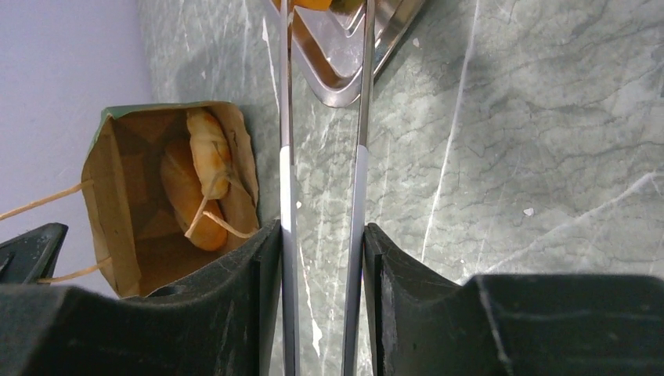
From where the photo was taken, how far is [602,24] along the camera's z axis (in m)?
0.126

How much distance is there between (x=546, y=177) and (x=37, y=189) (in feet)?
2.570

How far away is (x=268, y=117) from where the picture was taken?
33.5 centimetres

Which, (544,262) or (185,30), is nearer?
(544,262)

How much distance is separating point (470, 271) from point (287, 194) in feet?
0.373

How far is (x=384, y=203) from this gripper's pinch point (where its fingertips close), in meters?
0.088

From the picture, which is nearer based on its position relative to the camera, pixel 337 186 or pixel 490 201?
pixel 490 201

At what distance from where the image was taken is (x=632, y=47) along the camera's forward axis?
0.121 metres

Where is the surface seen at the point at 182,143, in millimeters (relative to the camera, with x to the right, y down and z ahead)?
(-235, -64, 508)

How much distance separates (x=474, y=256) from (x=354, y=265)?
87 mm

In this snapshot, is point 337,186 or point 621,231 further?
point 337,186

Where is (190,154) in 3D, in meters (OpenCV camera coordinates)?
(-0.218, -0.047, 0.500)

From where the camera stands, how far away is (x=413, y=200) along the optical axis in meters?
0.209

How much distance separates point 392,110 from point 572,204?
11.0cm

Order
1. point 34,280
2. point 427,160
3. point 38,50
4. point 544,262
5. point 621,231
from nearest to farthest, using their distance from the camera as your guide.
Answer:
point 621,231 < point 544,262 < point 427,160 < point 34,280 < point 38,50

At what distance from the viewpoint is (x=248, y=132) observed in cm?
37.4

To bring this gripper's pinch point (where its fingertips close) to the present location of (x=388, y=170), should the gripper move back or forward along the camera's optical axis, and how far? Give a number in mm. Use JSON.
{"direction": "forward", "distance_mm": 73}

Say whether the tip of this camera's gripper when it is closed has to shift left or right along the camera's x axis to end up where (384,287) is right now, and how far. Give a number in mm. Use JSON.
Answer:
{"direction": "right", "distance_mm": 17}

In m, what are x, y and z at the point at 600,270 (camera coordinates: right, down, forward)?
(0.108, 0.035, 0.138)

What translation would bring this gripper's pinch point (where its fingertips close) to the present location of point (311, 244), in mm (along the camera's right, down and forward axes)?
(-19, 35, 162)

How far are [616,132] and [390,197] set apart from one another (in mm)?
124

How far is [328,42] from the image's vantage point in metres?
0.247

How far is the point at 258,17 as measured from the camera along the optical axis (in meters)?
0.319

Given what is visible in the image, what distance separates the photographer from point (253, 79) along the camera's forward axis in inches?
13.65

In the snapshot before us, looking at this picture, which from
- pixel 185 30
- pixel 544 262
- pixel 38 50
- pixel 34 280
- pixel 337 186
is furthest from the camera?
pixel 38 50

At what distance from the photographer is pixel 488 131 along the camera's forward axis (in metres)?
0.166

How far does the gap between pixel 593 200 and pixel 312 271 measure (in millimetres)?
233
